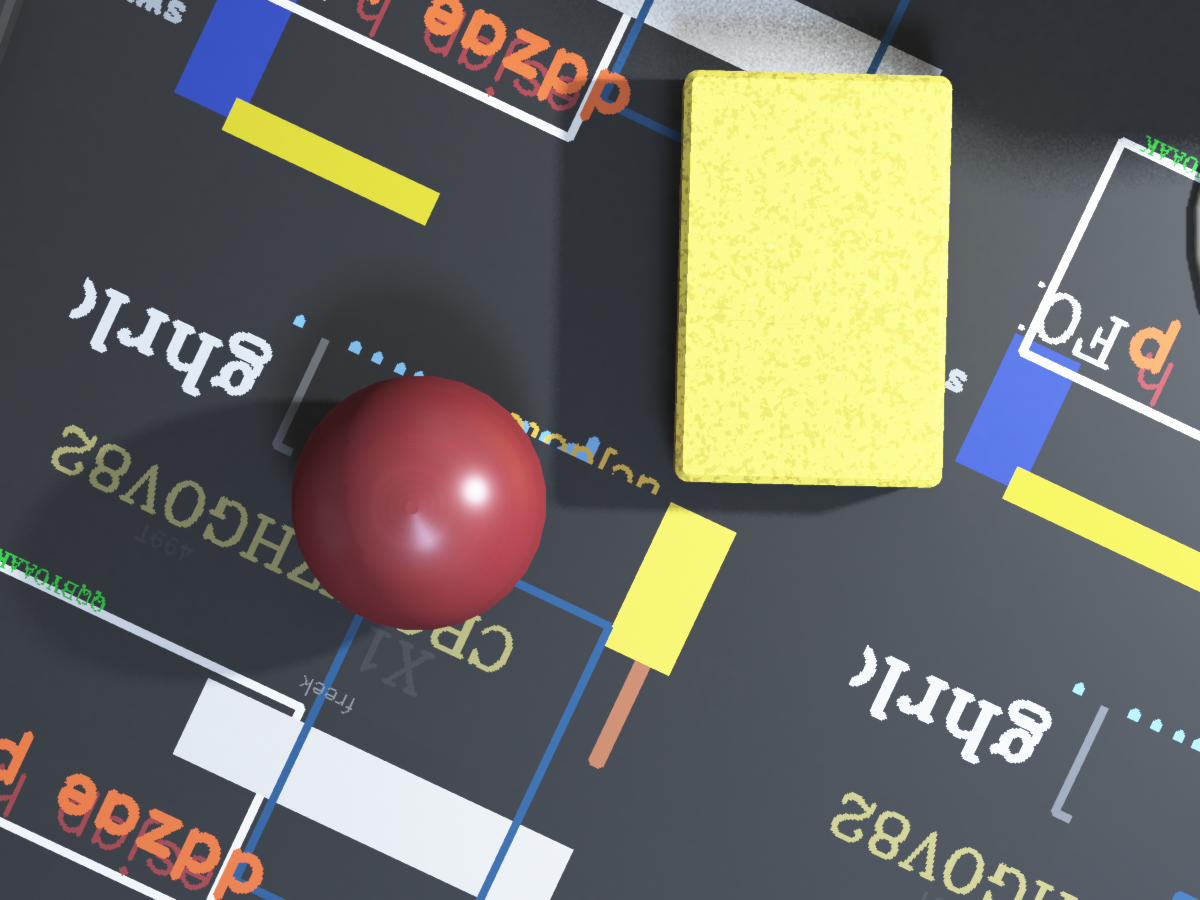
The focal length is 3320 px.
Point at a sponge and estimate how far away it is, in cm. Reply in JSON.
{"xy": [812, 278], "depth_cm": 87.0}
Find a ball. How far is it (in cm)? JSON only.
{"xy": [418, 502], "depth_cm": 83.4}
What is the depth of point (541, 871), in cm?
90.4
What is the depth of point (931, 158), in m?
0.87
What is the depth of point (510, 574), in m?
0.85
